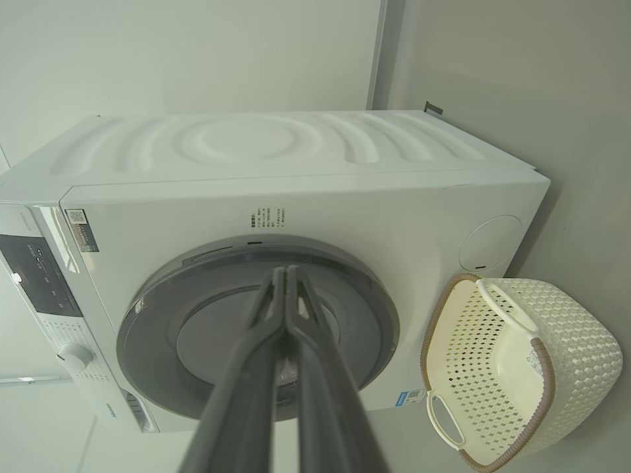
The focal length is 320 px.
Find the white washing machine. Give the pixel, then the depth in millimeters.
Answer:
[363,203], 440 millimeters

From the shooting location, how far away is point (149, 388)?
0.55 meters

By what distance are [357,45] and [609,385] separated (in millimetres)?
909

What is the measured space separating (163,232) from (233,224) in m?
0.09

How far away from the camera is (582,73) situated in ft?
1.54

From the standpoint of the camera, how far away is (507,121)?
0.61m

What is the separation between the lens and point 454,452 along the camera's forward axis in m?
0.80

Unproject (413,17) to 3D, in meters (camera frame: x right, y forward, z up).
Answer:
(0.270, 0.908, 0.610)

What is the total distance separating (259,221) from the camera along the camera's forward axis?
1.387ft

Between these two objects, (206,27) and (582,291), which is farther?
(206,27)

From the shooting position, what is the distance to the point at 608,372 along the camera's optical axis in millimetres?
411

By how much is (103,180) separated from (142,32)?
631 mm

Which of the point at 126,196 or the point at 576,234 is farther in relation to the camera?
the point at 576,234

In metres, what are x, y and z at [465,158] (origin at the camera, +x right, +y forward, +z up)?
(0.246, 0.555, 0.129)

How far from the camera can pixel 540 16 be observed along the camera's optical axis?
1.736 ft

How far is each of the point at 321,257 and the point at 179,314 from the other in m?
0.25

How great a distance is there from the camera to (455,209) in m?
0.48

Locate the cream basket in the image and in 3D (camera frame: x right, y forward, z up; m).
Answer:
(566,355), at (0.299, 0.403, -0.142)
